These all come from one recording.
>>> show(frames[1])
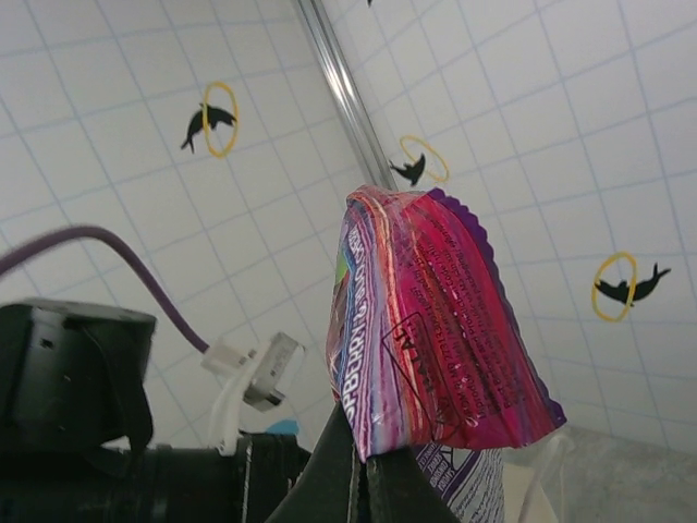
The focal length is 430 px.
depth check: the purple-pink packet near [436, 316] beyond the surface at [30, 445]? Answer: No.
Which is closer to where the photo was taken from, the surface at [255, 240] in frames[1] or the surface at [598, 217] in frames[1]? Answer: surface at [598, 217] in frames[1]
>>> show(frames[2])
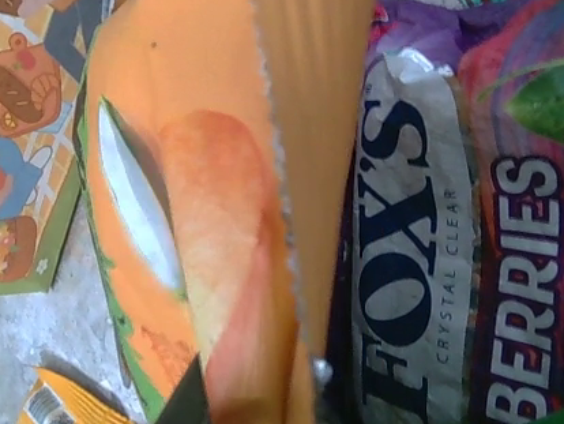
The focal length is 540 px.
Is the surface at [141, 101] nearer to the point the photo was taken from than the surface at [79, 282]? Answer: Yes.
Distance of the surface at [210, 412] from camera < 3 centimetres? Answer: No.
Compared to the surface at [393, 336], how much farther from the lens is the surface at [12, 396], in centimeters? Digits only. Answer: 19.4
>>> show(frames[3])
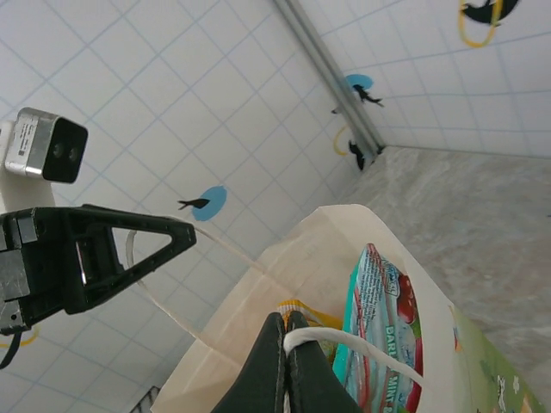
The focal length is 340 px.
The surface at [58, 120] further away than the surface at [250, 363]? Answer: Yes.
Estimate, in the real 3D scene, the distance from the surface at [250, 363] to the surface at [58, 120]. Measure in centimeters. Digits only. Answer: 21.6
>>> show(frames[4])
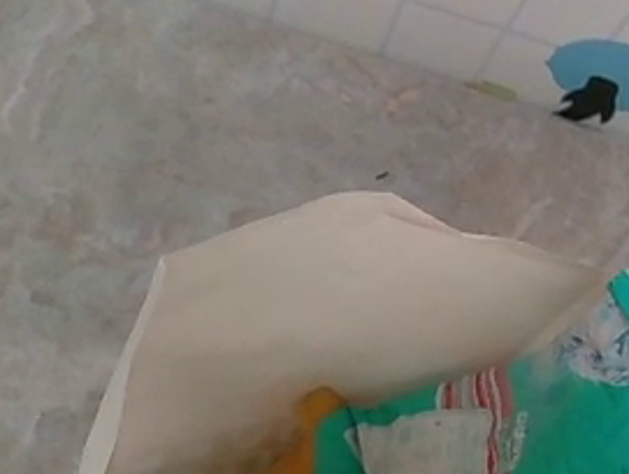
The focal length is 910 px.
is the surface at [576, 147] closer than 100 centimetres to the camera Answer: Yes.
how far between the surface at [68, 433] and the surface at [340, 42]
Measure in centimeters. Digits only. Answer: 30.9
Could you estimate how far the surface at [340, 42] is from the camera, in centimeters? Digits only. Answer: 60.4
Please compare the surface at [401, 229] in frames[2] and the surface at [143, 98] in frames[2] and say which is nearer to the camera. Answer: surface at [143, 98] in frames[2]
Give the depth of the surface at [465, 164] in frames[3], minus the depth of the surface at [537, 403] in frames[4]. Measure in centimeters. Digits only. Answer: 37.0
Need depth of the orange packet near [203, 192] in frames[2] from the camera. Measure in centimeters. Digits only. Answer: 7.7
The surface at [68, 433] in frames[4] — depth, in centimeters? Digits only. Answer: 42.4
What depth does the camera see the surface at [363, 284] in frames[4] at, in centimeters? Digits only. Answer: 22.5
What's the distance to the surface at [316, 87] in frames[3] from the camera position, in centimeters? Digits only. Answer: 72.9
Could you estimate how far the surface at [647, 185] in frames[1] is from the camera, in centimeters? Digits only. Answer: 48.0
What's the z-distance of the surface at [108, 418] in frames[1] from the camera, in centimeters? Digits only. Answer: 19.4
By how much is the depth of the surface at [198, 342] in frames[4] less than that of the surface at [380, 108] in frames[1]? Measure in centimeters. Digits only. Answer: 49.8
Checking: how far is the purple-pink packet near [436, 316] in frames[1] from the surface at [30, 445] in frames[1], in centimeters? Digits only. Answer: 19.7
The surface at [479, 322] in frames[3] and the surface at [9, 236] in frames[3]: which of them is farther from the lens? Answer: surface at [479, 322] in frames[3]
